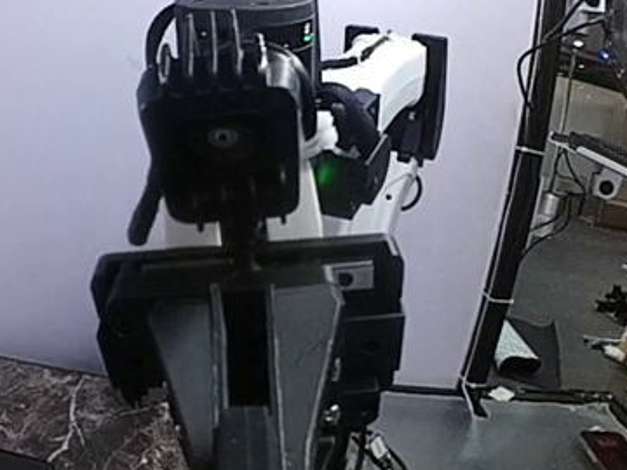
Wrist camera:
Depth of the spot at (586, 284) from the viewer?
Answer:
450.3cm
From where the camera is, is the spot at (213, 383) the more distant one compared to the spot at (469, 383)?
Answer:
nope
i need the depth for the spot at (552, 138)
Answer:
71.9cm
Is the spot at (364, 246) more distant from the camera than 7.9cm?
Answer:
yep
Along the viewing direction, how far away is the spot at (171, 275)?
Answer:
18.0cm
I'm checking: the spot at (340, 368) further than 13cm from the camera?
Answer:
yep
